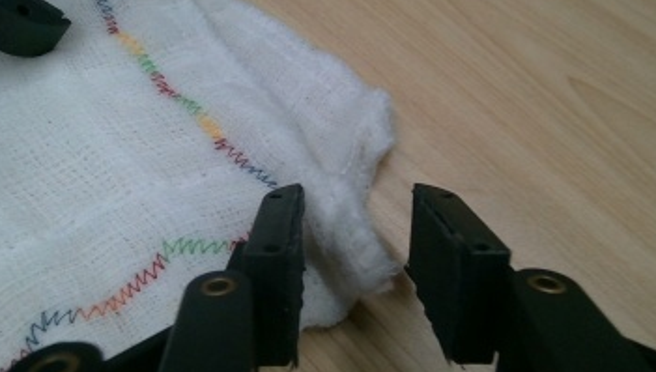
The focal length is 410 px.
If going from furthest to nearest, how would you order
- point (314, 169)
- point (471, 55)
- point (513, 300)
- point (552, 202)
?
point (471, 55) > point (552, 202) > point (314, 169) > point (513, 300)

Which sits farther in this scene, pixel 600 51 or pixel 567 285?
pixel 600 51

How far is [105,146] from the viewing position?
0.118m

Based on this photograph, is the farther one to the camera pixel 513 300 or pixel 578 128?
pixel 578 128

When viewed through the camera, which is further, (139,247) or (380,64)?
(380,64)

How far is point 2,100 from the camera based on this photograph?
120 millimetres

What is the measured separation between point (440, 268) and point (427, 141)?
6.5cm

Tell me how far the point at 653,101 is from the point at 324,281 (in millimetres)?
139

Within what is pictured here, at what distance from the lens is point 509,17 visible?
160mm

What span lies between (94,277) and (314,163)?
0.063m

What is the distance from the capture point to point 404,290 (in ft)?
0.369

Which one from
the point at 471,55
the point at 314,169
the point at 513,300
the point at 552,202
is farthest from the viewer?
the point at 471,55

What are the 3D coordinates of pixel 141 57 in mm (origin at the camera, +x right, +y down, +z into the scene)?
(-62, -43, 133)

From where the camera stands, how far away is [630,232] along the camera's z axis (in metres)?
0.125

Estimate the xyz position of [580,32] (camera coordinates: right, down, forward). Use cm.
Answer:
(9.8, -6.0, 15.9)

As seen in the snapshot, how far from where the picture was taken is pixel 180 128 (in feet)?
0.404

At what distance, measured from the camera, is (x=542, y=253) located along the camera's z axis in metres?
0.120

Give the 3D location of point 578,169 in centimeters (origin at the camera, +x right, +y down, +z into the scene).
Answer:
(8.2, -0.5, 13.3)

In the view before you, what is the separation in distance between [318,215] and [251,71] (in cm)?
6.8

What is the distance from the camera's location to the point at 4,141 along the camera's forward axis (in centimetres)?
11.5

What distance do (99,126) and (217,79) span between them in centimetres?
3.9

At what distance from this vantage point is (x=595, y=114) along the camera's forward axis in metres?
0.143

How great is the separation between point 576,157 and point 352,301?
0.297 feet
